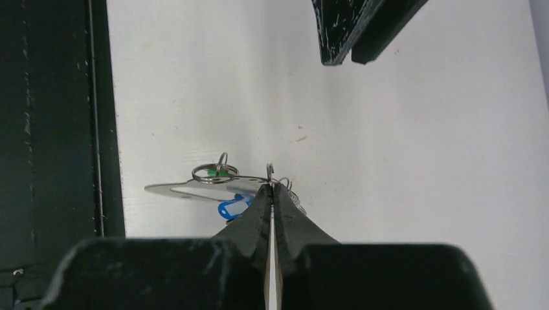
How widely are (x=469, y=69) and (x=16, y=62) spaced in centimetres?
64.3

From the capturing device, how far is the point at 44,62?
328mm

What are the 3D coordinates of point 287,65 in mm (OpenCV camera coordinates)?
(18, -130, 394)

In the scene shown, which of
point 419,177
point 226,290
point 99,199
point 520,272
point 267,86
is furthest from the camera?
point 520,272

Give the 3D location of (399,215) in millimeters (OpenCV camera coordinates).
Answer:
(185, 86, 413)

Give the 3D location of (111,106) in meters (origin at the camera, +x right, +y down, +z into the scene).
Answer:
(-0.201, -0.062, 0.341)

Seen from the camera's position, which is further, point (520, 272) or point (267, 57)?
point (520, 272)

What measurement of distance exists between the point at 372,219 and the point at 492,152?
0.816 ft

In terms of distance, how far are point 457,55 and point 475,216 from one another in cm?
26.6

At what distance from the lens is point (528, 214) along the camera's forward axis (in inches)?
18.40

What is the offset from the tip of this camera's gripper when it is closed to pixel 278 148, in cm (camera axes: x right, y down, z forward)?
(0.5, -3.0, 23.1)

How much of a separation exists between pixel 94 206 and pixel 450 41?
1.906ft

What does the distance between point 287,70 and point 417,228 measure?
30.5cm

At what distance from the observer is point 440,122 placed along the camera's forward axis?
44.3cm

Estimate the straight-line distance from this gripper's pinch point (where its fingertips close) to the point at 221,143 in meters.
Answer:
0.229

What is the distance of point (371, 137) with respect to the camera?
41.3 centimetres

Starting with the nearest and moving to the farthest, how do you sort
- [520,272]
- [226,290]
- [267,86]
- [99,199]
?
[226,290] < [99,199] < [267,86] < [520,272]

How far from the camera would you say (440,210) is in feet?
1.409

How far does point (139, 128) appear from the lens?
34.4 cm

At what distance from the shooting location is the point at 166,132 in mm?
351

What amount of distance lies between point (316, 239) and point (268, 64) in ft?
1.135

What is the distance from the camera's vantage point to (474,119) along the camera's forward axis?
1.504 feet

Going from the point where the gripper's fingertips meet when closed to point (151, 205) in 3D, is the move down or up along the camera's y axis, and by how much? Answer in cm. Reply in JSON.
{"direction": "down", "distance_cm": 4.0}

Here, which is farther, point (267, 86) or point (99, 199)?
point (267, 86)

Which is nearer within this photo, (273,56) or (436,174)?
(273,56)

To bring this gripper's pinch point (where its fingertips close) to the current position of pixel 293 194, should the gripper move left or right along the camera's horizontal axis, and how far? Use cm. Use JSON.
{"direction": "right", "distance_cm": 2.6}

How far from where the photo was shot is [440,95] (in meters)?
0.447
